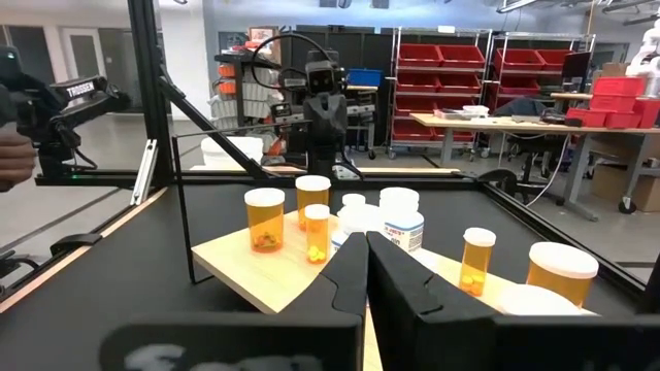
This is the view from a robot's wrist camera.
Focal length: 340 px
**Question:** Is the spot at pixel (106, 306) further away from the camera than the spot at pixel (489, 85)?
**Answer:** No

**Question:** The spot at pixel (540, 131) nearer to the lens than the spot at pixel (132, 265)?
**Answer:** No

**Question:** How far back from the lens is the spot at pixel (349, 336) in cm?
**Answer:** 4 centimetres

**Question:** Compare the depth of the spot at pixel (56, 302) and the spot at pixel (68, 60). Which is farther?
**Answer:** The spot at pixel (68, 60)

